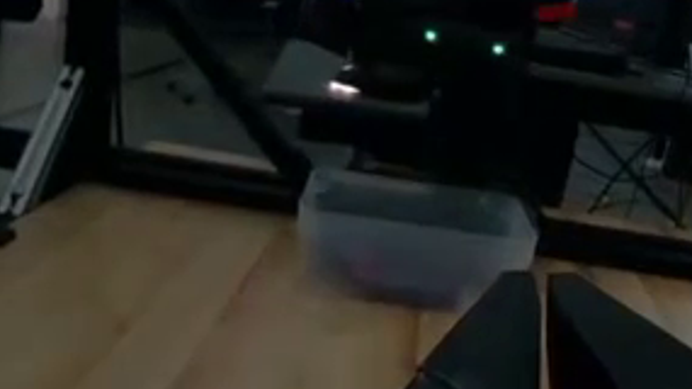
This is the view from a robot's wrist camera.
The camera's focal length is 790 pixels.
camera range gap pixel 574,215 over pixel 569,244: 132 mm
pixel 579,18 camera range: 1326 mm
pixel 375,380 depth value: 499 mm
farther from camera (pixel 557,44 vs pixel 515,88): pixel 557,44
pixel 591,273 distance from lens: 730 mm
